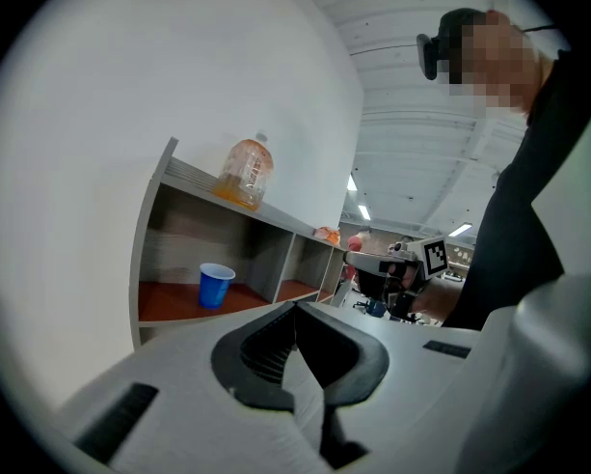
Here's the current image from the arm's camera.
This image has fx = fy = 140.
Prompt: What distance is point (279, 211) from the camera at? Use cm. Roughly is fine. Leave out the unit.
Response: 50

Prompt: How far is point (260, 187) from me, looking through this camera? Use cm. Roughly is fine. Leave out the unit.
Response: 31

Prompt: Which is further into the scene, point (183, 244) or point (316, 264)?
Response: point (316, 264)

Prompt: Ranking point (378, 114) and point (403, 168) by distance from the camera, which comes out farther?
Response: point (403, 168)

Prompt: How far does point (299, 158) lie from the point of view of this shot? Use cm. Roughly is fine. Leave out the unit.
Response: 52

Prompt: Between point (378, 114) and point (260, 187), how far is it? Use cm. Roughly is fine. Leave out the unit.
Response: 195

